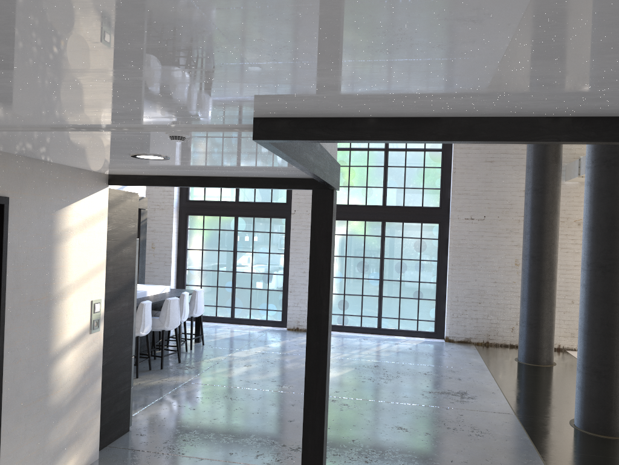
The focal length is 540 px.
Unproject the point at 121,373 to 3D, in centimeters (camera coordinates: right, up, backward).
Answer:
(-167, -117, -475)

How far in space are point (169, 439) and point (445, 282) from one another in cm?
672

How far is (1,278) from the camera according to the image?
3198mm

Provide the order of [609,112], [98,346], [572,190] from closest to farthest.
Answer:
1. [609,112]
2. [98,346]
3. [572,190]

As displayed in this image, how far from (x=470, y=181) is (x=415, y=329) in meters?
2.99

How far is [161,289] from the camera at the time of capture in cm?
839

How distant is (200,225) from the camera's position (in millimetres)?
11211

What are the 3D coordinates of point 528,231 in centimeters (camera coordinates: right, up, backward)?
(345, 14, -844)

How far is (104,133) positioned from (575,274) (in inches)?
360

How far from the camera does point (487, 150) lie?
9819 millimetres

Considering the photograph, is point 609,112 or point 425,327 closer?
point 609,112

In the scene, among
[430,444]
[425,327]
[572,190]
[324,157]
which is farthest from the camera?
[425,327]

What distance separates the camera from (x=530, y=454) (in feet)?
15.6

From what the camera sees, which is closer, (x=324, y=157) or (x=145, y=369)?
(x=324, y=157)

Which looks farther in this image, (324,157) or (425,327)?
(425,327)

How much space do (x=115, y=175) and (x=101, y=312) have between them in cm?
110

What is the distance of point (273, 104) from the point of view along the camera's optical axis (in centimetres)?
177

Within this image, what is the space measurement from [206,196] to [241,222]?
0.94m

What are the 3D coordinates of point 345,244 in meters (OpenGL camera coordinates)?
(0.71, -0.07, -10.63)

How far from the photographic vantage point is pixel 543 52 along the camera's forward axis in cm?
120

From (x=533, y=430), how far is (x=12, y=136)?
17.0 ft

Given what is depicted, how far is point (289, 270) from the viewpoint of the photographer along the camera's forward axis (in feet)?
34.5

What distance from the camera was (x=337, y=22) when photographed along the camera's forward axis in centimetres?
108
